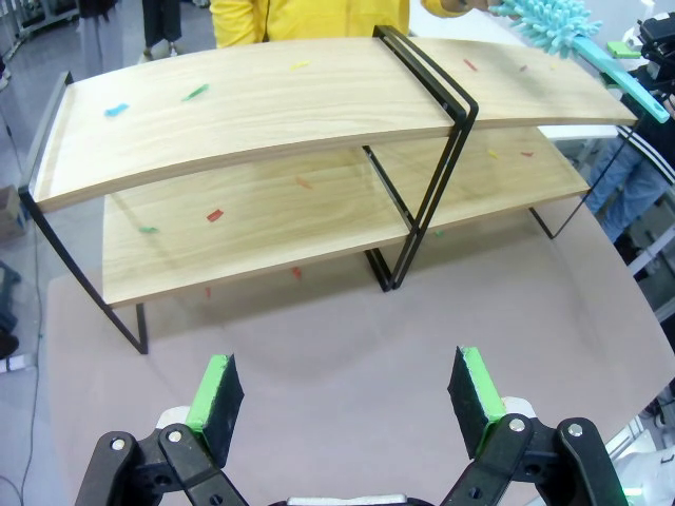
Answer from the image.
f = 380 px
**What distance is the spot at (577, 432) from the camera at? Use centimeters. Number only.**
8.0

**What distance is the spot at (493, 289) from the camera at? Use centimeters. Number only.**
65.6

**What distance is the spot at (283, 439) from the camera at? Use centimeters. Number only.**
48.8

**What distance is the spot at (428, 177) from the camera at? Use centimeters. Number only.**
56.5

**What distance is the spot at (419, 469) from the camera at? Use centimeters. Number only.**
48.0

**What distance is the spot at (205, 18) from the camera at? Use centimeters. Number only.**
246.8

